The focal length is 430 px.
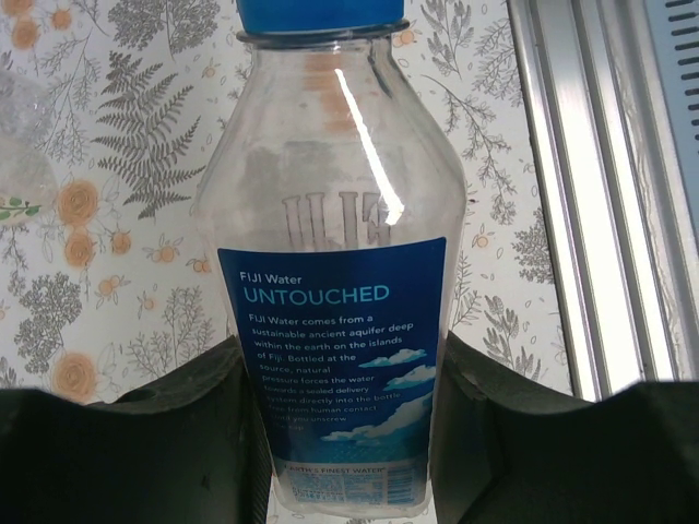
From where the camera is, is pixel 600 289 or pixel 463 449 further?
pixel 600 289

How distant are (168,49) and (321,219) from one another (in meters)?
0.37

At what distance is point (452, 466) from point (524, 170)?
26.9 centimetres

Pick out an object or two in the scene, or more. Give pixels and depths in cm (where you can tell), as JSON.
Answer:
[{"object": "slim clear bottle", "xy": [338, 250]}, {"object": "aluminium rail", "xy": [590, 197], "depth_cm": 29.9}]

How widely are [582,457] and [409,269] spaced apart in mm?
39

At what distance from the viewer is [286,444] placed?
4.01 inches

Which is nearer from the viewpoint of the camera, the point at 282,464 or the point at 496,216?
the point at 282,464

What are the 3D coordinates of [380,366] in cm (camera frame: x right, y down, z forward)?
(0.7, 2.1, 8.6)

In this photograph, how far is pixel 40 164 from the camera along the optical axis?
37.5 centimetres

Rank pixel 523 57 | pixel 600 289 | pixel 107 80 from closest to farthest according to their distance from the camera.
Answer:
pixel 600 289, pixel 523 57, pixel 107 80

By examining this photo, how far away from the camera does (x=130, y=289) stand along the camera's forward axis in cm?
34.8

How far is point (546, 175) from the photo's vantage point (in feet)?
1.00

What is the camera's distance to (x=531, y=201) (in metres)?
0.30

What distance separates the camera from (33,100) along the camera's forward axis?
1.259 ft

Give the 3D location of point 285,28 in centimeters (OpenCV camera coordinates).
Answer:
(-1.0, -3.7, 6.8)

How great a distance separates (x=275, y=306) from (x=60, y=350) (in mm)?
360

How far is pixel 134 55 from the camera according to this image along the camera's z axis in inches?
14.62

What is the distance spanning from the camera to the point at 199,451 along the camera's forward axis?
65mm
